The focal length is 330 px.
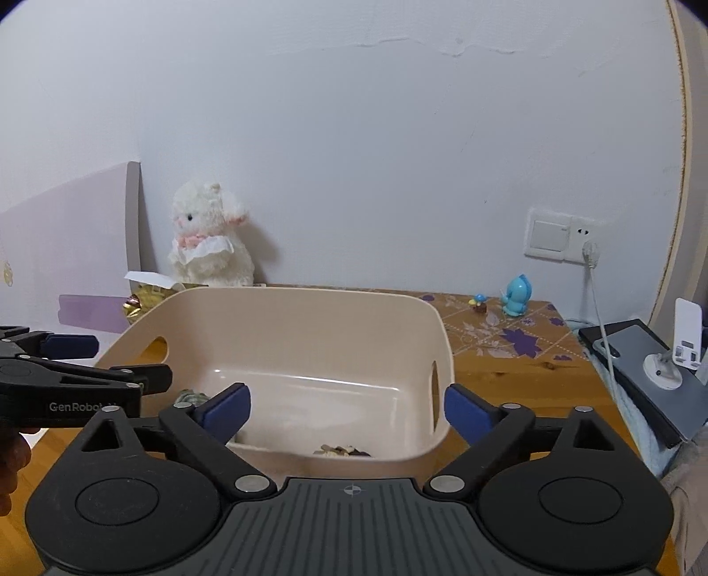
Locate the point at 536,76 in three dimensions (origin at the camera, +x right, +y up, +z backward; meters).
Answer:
(0.316, 0.404, -0.392)

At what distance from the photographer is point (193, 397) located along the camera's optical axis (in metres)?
0.327

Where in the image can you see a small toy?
(340,450)

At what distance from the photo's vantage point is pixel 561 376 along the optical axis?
0.384 metres

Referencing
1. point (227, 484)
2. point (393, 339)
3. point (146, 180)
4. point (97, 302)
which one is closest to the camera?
point (227, 484)

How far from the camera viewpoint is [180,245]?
518 millimetres

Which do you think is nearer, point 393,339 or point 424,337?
point 424,337

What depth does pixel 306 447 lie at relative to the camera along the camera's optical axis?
30.7 cm

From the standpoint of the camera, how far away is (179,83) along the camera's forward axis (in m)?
0.471

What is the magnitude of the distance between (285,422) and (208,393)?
114mm

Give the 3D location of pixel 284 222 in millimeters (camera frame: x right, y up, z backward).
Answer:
(-126, 168, -594)

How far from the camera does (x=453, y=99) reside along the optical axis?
445mm

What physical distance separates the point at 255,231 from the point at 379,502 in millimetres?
620

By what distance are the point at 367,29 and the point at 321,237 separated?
0.396 meters

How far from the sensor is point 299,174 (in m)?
0.547

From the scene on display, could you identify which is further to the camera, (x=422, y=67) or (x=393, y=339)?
(x=422, y=67)

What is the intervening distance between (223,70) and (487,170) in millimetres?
516

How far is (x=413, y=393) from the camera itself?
35.3cm
